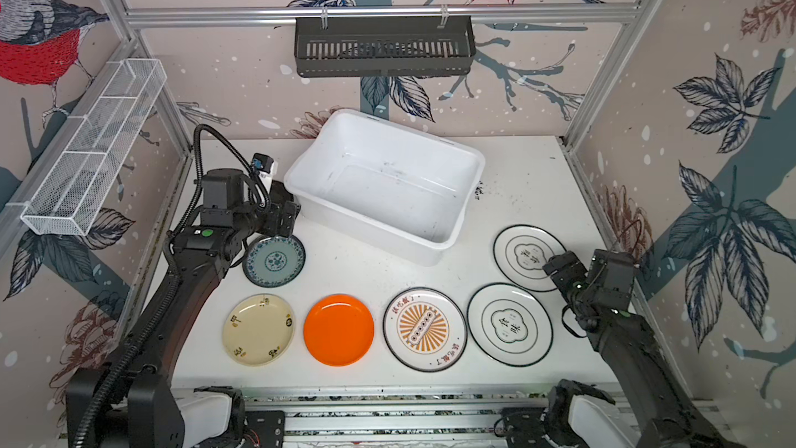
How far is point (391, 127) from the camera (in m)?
1.081
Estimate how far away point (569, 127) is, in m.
1.231
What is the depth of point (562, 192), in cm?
111.5
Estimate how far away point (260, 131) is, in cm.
124.2
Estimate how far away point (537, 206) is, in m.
1.087
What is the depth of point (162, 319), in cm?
46.6
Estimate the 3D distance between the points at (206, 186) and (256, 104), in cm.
60.9
